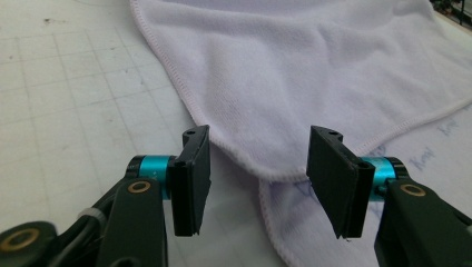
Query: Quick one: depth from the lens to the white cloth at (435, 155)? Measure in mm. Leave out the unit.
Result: 171
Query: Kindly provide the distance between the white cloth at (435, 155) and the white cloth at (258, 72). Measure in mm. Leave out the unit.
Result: 140
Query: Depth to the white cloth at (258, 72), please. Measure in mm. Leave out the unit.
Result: 168
